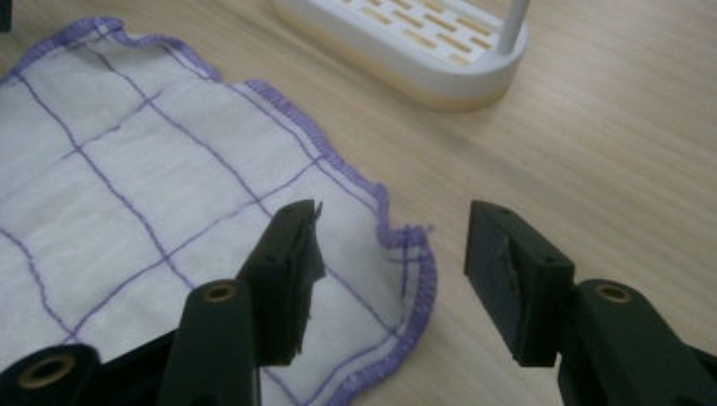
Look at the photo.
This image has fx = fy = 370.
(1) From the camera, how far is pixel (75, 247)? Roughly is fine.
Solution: Approximately 0.17 m
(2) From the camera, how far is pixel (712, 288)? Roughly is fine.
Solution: Approximately 0.14 m
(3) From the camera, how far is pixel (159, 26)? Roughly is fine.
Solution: Approximately 0.24 m
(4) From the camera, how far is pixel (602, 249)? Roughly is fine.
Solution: Approximately 0.15 m
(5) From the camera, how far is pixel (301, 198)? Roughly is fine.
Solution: Approximately 0.17 m
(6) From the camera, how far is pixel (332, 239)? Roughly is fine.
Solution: Approximately 0.16 m
